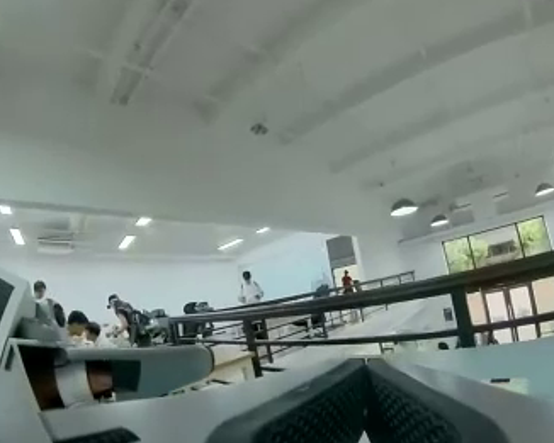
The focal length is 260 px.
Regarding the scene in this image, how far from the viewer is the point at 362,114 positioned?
4.110 m

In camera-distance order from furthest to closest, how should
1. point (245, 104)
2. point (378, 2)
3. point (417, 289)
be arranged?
point (245, 104)
point (378, 2)
point (417, 289)

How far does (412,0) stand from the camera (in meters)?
2.087

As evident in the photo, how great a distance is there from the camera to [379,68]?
3.124 m

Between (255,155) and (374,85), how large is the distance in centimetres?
228.1

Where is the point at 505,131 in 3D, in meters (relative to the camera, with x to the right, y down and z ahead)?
(4.468, -1.991, 3.704)

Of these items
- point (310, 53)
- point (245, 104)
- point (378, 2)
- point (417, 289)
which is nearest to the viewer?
point (417, 289)

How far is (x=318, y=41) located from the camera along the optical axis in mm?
2803

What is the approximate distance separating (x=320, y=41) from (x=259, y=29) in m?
0.744

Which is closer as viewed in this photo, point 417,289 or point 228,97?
point 417,289

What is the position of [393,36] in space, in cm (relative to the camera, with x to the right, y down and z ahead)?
(125.6, -235.3, 259.2)

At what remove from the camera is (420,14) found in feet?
7.287

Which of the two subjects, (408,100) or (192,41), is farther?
(408,100)

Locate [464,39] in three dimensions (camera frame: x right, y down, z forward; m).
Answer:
(2.229, -2.508, 2.370)

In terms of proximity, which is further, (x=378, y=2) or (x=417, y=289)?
(x=378, y=2)

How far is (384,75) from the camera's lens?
3.237m

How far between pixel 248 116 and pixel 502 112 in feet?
14.771

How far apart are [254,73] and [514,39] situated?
140.72 inches

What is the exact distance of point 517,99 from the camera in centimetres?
288.7

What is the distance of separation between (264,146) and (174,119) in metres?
1.582

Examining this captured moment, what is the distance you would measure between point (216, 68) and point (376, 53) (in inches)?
80.69

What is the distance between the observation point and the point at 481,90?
306.4 cm

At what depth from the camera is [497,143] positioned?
3.943 meters
